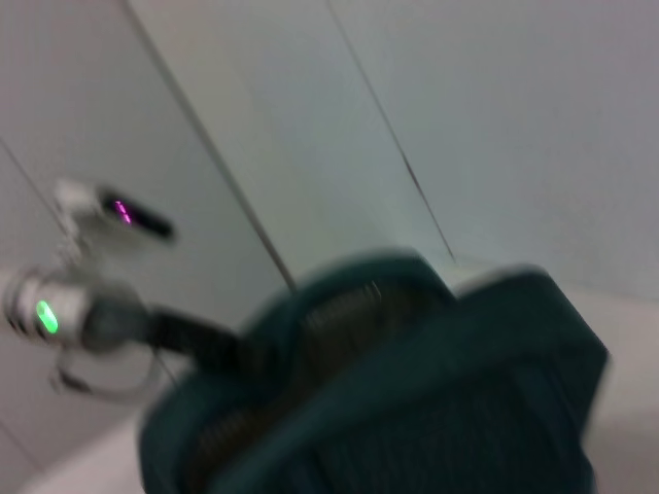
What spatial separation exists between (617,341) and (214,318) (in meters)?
1.121

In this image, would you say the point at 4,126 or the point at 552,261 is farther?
the point at 4,126

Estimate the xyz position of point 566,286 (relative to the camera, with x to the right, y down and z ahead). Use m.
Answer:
(0.222, 0.036, 0.604)

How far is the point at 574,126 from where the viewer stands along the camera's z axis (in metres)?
0.465

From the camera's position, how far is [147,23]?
1214mm

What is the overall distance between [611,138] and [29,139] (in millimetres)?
1178

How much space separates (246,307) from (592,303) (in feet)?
3.472

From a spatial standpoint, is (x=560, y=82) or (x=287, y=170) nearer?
(x=560, y=82)

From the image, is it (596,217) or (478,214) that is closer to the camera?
(596,217)

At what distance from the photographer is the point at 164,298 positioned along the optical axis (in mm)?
1445

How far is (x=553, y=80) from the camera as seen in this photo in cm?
45.3

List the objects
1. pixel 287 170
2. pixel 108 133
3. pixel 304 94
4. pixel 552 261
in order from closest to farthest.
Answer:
pixel 552 261 < pixel 304 94 < pixel 287 170 < pixel 108 133

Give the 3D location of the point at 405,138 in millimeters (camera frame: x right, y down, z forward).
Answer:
(75, -120, 676)

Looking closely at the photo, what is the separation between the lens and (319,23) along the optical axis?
0.667 meters

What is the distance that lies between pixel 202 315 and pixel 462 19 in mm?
1130

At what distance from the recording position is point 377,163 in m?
0.770

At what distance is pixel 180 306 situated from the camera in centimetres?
146.2

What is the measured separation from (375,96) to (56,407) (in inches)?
44.25

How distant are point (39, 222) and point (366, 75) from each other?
3.092 ft

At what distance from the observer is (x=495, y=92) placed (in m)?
0.511

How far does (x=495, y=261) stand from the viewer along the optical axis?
0.685m

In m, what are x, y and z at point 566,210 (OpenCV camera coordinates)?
(0.195, -0.033, 0.532)

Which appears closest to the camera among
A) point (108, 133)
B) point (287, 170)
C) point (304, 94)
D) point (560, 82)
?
point (560, 82)
